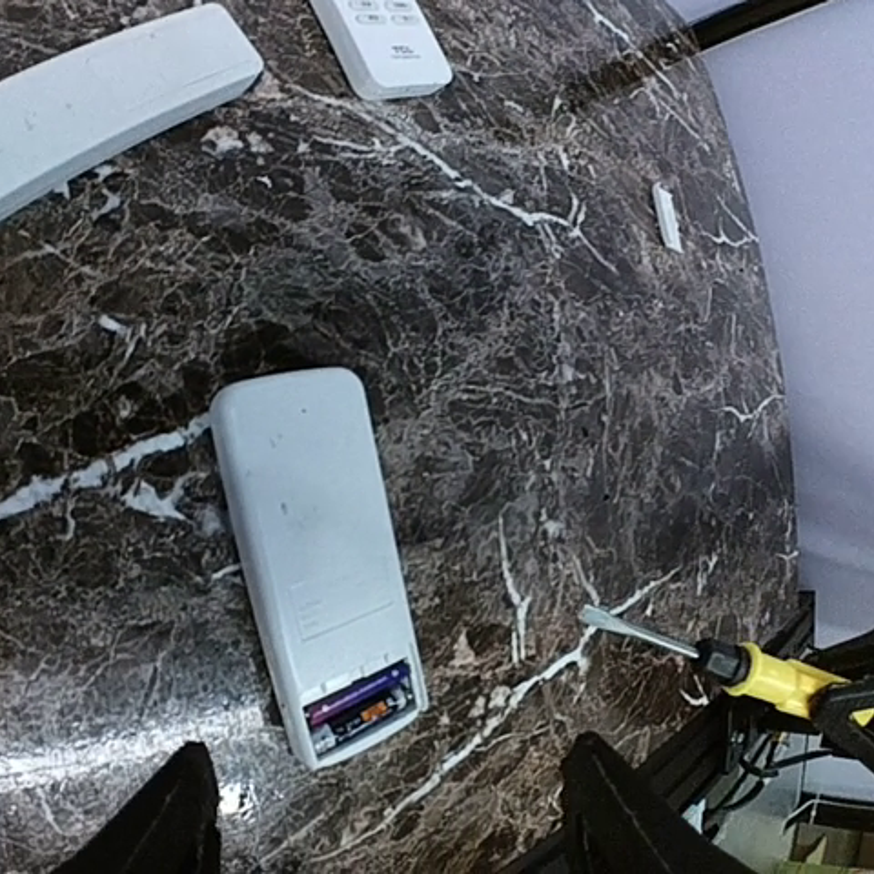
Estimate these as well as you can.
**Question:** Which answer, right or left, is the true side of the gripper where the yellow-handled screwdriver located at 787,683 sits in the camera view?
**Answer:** right

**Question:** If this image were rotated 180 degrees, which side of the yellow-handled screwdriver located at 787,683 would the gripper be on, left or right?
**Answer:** right

